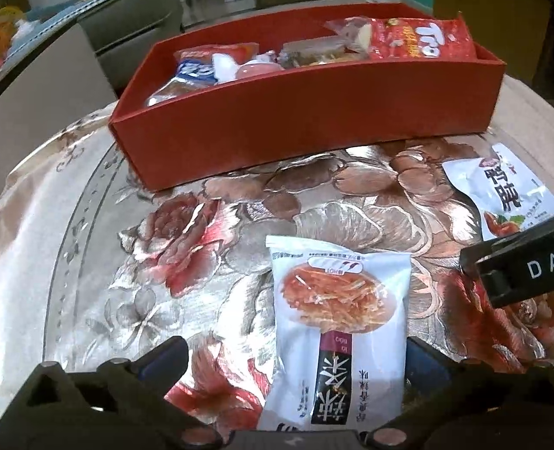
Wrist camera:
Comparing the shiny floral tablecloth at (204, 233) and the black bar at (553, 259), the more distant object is the shiny floral tablecloth.
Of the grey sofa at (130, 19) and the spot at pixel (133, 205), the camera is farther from the grey sofa at (130, 19).
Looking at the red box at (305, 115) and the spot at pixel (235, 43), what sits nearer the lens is the red box at (305, 115).
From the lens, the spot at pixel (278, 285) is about 6 inches away.
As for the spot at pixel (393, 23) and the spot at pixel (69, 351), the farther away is the spot at pixel (393, 23).
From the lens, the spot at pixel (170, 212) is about 9 inches away.
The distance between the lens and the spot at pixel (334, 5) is 11 inches.
